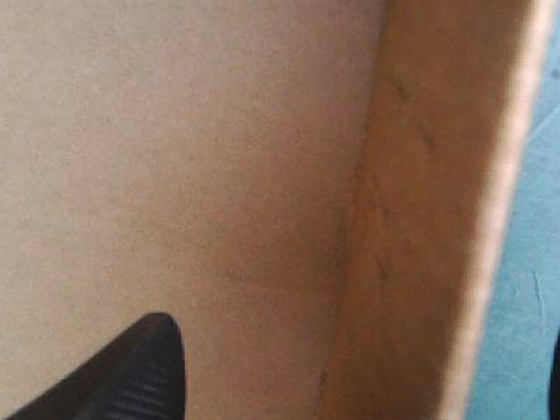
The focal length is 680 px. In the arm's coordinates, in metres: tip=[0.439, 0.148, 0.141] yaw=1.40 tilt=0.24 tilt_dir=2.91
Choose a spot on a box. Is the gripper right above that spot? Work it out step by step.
Box: at (234, 110)
Going straight down, the gripper lands at: (359, 287)
Offset right in the image ≈ -0.033 m
Offset up in the image ≈ 0.043 m
Image right, in the arm's axes = (cos(yaw), sin(yaw)) = (cos(1.40), sin(1.40)) = (0.170, 0.985)
Image up, in the arm's axes = (-sin(yaw), cos(yaw)) = (-0.985, 0.170)
Move = offset right * image right + offset up * image up = -0.033 * (0.170, 0.985) + 0.043 * (-0.985, 0.170) = (-0.048, -0.025) m
Target = tip + move = (0.439, 0.148) + (-0.048, -0.025) = (0.391, 0.123) m
Distance to move = sqrt((-0.048)^2 + (-0.025)^2) = 0.054 m
Lined up (within 0.02 m)? 0.054 >= 0.02, so no
